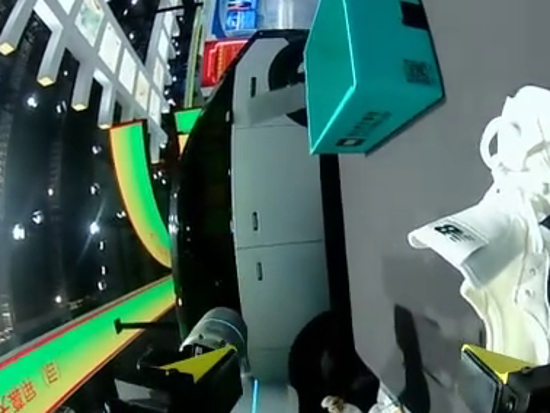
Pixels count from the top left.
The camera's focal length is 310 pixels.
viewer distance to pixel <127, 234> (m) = 6.2
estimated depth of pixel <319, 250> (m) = 2.6
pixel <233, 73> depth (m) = 2.7
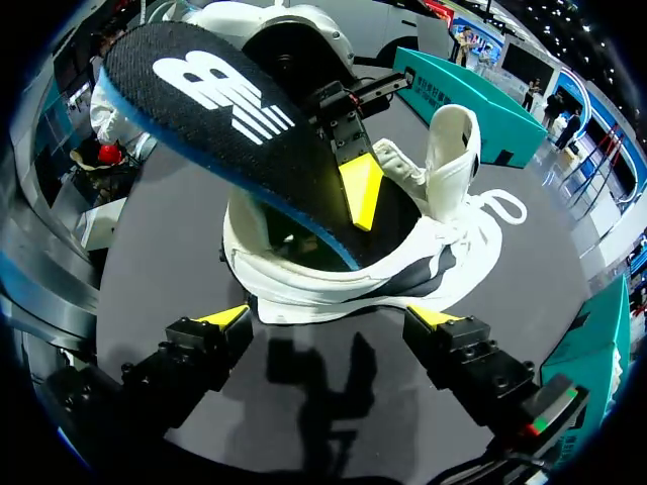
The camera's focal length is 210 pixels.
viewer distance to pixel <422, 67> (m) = 0.3
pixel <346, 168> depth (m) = 0.1
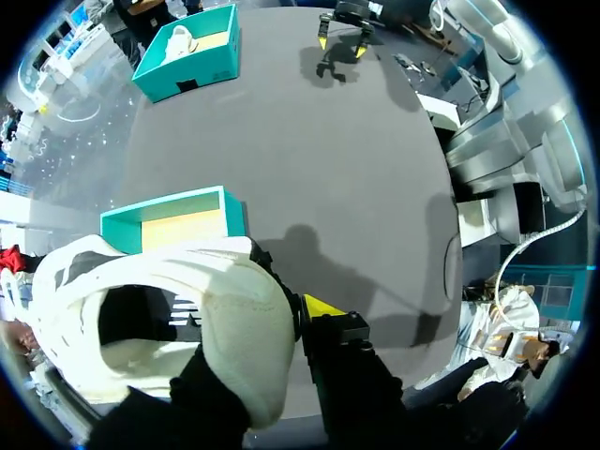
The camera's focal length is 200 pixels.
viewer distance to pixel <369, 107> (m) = 0.5
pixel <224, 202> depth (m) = 0.3
